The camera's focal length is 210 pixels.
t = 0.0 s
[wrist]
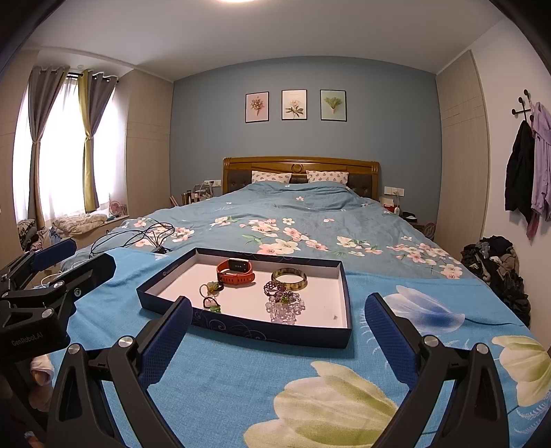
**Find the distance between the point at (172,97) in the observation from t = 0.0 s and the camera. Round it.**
2.5 m.

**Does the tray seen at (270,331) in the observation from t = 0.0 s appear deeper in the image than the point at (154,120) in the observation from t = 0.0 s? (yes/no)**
No.

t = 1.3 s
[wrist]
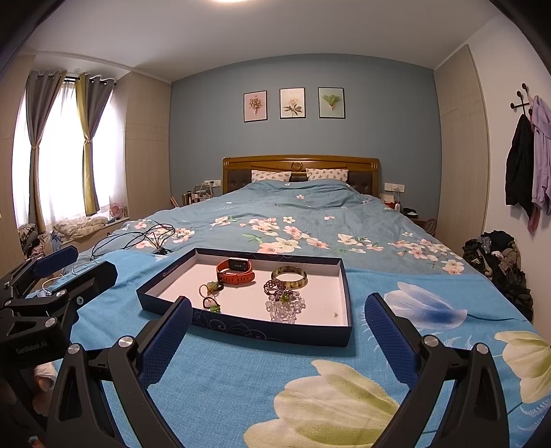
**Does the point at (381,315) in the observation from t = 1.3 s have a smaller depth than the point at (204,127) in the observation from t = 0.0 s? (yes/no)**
Yes.

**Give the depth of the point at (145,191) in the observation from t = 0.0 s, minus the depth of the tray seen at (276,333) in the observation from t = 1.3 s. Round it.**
2.2 m.

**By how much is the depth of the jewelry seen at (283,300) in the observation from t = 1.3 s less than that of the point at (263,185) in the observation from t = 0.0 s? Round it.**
1.8 m.

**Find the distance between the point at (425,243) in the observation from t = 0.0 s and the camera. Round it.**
0.8 m.

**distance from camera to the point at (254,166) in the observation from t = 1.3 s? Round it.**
2.4 m.

